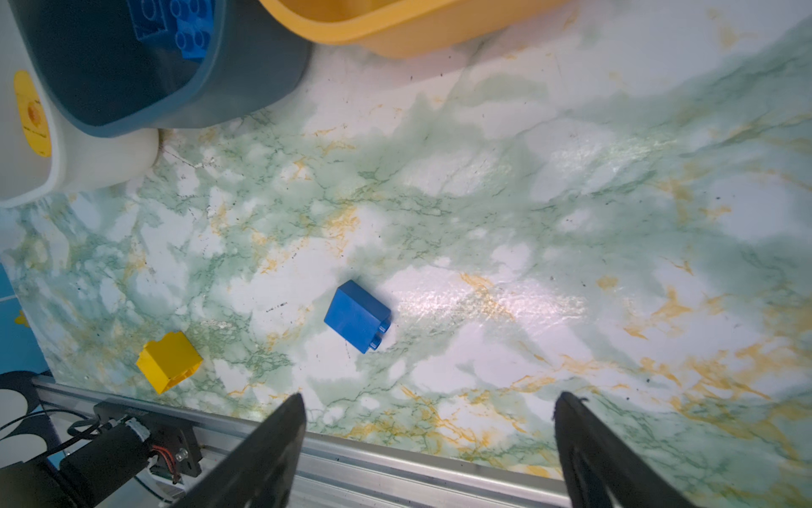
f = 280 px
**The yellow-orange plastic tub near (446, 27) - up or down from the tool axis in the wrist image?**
up

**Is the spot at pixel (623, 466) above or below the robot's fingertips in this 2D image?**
Below

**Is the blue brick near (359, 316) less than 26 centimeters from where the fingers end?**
Yes

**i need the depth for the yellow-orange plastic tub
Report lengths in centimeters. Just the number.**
11.7

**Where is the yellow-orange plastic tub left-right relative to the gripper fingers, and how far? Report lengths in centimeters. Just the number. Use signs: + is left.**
-1.0

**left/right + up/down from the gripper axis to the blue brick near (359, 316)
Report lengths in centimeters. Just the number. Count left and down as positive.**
(4.4, 4.0)

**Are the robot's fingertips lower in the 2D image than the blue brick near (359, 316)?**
Yes

